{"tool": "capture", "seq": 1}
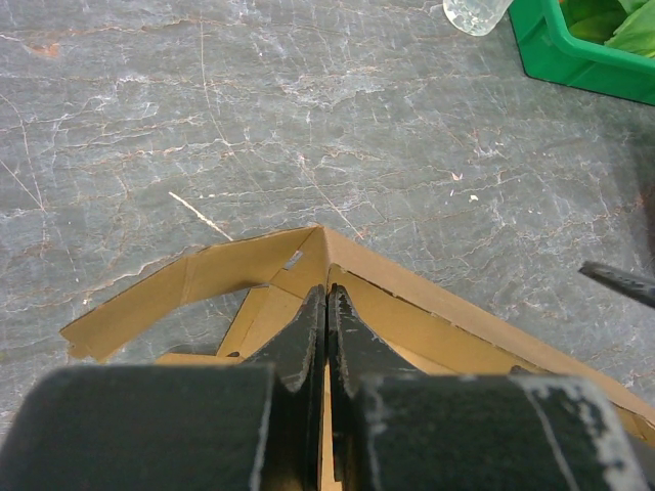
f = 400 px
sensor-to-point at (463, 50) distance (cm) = 42.5
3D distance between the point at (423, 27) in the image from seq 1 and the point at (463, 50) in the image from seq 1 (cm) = 5.0
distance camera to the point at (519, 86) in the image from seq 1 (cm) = 43.8
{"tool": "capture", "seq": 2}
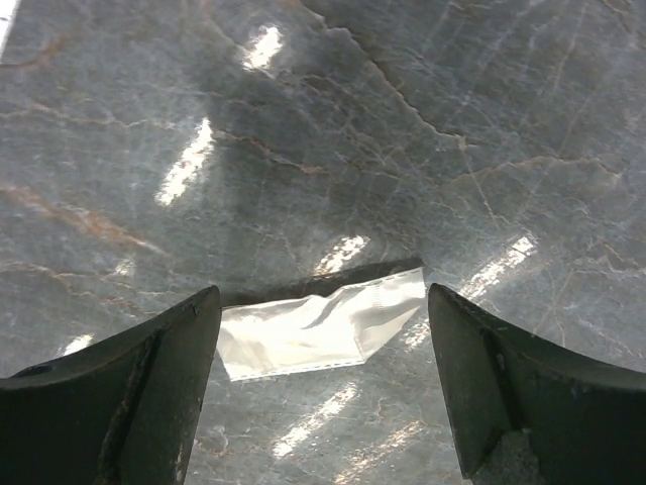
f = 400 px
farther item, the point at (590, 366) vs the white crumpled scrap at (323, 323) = white crumpled scrap at (323, 323)
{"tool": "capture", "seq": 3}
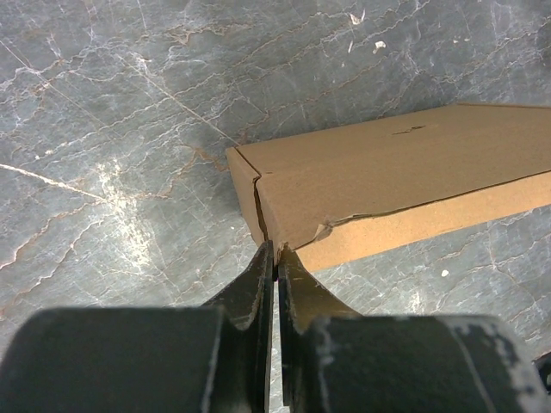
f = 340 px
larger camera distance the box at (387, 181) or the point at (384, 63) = point at (384, 63)
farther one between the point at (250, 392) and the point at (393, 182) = point at (393, 182)
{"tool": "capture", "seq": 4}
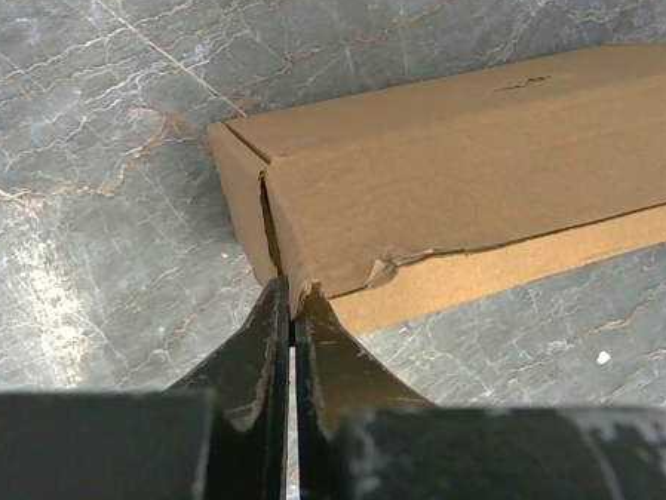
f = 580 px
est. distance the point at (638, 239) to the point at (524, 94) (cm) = 7.0
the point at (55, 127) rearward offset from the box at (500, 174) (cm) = 3.8
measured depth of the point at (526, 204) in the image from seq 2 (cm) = 14.3
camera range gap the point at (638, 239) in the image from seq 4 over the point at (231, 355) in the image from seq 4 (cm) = 7.1
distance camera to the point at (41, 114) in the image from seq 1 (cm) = 26.4
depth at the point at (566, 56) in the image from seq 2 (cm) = 11.7
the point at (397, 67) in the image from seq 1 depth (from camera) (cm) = 38.5
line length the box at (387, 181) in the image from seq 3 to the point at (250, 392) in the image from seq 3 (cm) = 11.6
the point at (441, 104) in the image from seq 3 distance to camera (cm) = 26.3
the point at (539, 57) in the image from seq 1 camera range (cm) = 42.7
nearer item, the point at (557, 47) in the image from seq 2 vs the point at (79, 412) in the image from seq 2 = point at (79, 412) in the image from seq 2
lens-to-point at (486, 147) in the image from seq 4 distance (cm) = 18.0
